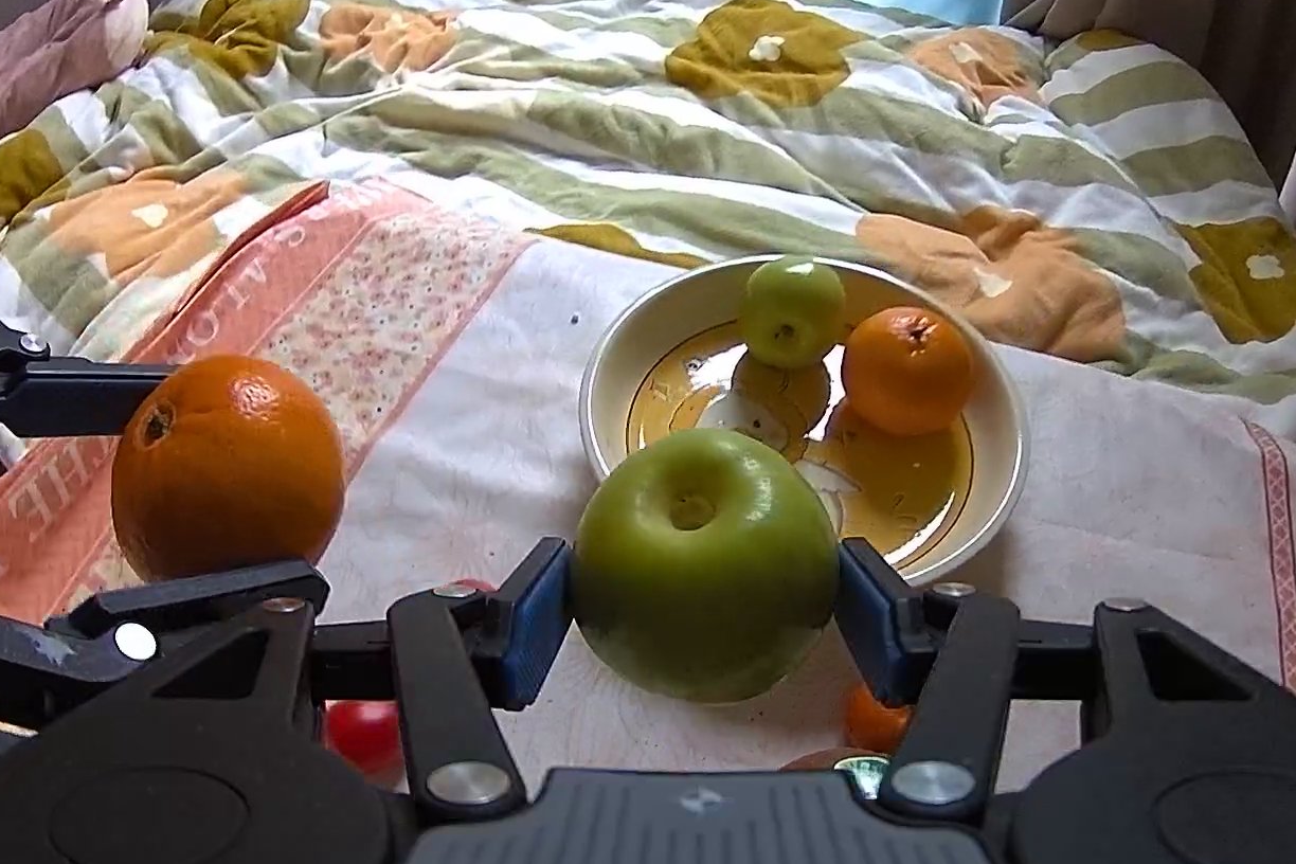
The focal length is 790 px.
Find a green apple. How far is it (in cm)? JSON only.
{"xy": [706, 555], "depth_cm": 11.7}
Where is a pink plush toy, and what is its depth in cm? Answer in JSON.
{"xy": [83, 38], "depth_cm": 80.2}
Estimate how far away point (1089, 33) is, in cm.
107.1
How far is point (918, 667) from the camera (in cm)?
9.3
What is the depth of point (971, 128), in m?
0.85
